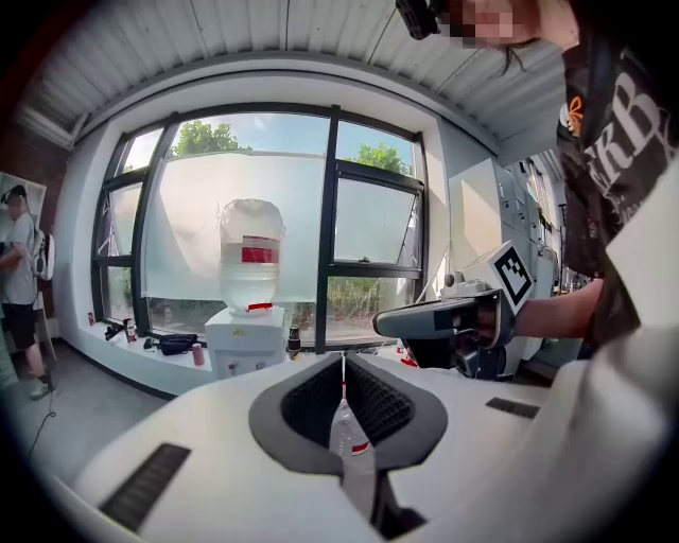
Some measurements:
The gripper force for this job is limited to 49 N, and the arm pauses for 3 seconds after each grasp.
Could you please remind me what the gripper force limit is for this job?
The gripper force limit is 49 N.
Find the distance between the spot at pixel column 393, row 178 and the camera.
51.4 inches
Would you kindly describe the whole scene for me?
This is a fisheye view of an indoor room with a large window, with trees and plants visible outside. A white machine topped with a big clear container stands by the window, and items are lined up along the sill. A person in a dark printed shirt is close by on the right, while another person in a light top and dark shorts stands at the far left.
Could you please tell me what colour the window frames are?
Black or dark grey.
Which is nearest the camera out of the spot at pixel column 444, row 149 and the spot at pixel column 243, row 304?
The spot at pixel column 243, row 304
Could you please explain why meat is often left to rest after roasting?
Resting lets the juices settle back through the meat, so less is lost when it is carved.
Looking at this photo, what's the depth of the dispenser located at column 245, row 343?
21.0 inches
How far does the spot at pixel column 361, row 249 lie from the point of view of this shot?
51.8 inches
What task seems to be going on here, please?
Gripping a small plastic bottle.
